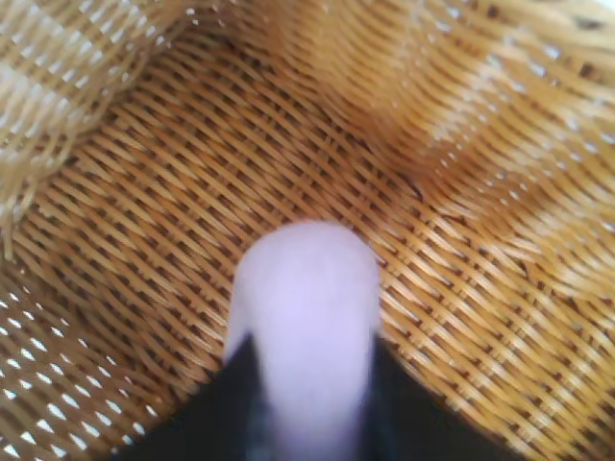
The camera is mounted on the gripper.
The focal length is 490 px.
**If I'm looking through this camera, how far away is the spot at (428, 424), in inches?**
Approximately 3.0 inches

